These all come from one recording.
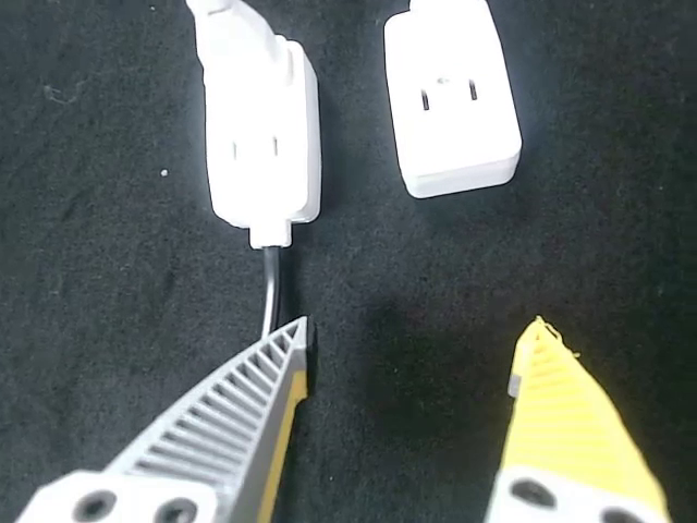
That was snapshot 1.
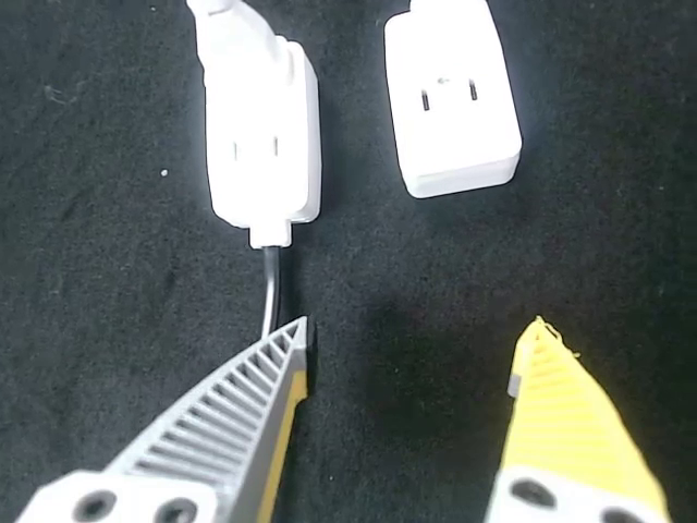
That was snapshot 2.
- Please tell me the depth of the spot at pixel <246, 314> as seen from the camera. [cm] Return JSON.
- {"estimate_cm": 14.9}
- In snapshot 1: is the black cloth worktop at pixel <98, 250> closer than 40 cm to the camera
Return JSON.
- {"estimate": true}
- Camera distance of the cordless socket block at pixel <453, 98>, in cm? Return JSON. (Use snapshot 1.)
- {"estimate_cm": 12.5}
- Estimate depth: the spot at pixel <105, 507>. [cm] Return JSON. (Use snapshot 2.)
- {"estimate_cm": 7.2}
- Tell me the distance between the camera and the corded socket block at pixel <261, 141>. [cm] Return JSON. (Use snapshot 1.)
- {"estimate_cm": 13.4}
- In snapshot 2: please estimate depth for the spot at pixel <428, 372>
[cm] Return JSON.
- {"estimate_cm": 13.7}
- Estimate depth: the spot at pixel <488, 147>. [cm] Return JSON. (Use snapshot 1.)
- {"estimate_cm": 12.1}
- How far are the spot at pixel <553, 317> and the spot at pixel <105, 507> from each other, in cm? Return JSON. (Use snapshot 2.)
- {"estimate_cm": 11.2}
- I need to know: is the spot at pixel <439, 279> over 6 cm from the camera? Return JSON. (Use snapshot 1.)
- {"estimate": true}
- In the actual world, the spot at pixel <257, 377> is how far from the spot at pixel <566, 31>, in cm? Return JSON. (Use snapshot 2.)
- {"estimate_cm": 12.9}
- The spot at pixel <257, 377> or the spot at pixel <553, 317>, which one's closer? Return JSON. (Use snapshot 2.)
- {"estimate": "spot at pixel <257, 377>"}
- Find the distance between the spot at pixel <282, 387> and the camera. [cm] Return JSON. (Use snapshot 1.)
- {"estimate_cm": 10.3}
